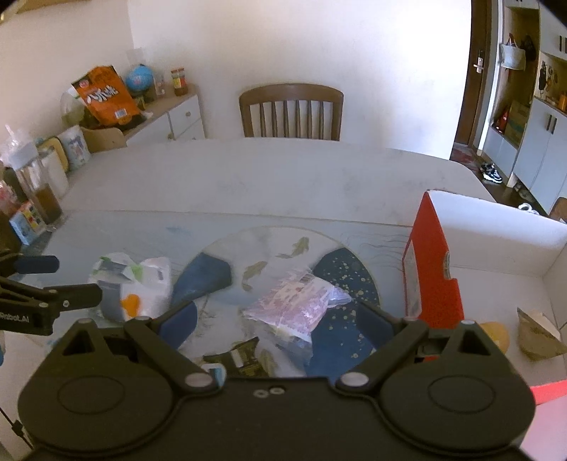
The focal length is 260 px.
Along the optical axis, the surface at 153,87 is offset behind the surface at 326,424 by 101 centimetres.
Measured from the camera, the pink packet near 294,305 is 23 centimetres away.
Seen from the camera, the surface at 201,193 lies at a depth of 45 centimetres.
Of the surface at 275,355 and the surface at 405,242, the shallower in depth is the surface at 275,355.
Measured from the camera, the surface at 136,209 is 44 centimetres away.
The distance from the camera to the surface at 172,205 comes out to 43 centimetres.
